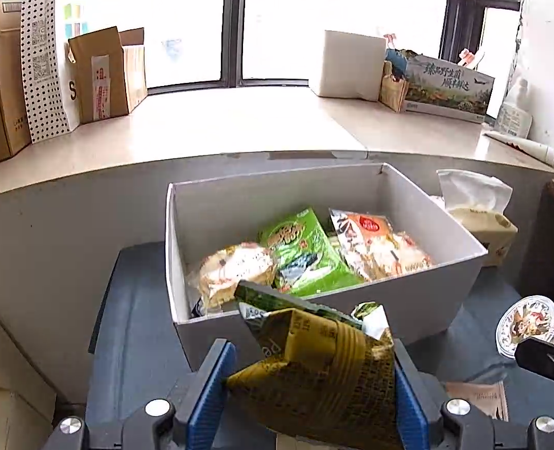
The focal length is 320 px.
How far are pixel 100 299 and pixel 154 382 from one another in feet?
0.97

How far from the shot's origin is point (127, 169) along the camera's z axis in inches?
15.31

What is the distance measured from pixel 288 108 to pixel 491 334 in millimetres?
552

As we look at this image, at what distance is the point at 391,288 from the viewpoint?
9.16 inches

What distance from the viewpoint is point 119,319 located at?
13.23 inches

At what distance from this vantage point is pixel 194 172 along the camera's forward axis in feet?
1.34

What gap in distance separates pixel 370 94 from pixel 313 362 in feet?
2.62

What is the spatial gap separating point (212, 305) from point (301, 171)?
0.20m

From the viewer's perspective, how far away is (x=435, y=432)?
0.06 m

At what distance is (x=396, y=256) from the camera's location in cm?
31.0

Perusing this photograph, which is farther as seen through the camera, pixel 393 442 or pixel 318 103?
pixel 318 103

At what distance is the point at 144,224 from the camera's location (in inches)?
17.25

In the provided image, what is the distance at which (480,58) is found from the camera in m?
0.65

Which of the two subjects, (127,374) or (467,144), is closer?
(127,374)

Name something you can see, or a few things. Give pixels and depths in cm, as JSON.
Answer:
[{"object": "crumpled olive-yellow foil snack bag", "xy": [320, 386], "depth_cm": 8.4}, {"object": "round pale pastry pack", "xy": [232, 270], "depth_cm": 30.6}, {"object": "white open-topped rectangular box", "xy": [436, 300], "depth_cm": 27.0}, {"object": "green packet", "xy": [305, 249], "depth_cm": 33.9}]

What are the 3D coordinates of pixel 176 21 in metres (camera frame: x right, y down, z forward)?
(-0.299, -0.592, 0.744)

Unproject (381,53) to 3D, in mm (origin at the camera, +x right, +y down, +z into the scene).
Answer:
(246, -439, 683)
